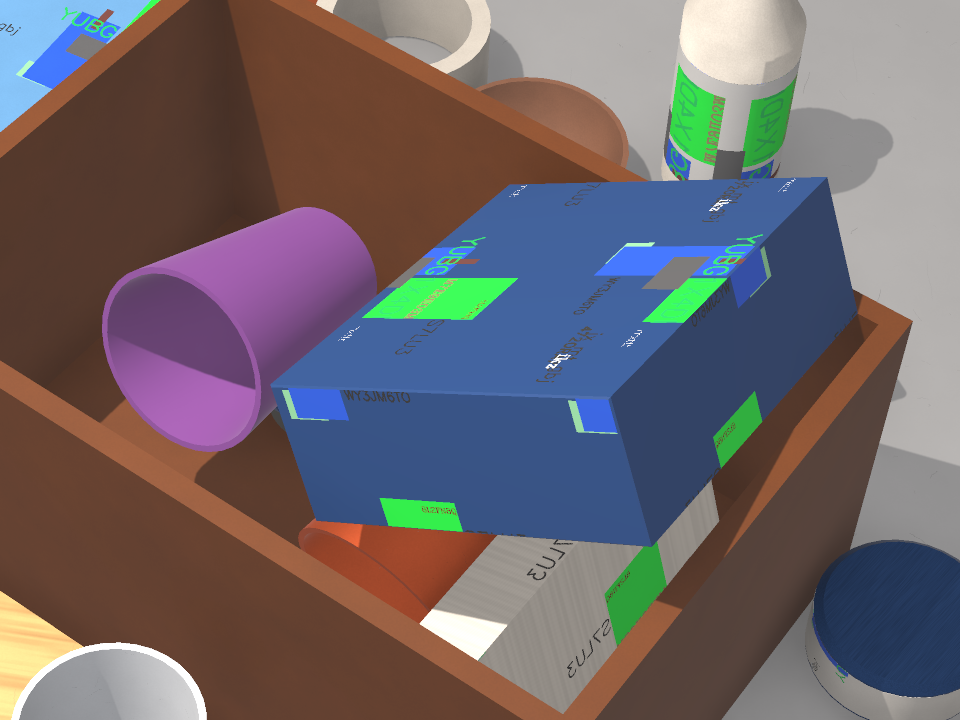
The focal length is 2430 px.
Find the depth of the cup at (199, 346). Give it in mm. 1121 millimetres
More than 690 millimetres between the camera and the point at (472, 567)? Yes
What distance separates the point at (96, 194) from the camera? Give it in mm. 1153 millimetres
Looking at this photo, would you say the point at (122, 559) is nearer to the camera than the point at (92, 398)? Yes
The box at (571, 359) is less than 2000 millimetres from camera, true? Yes
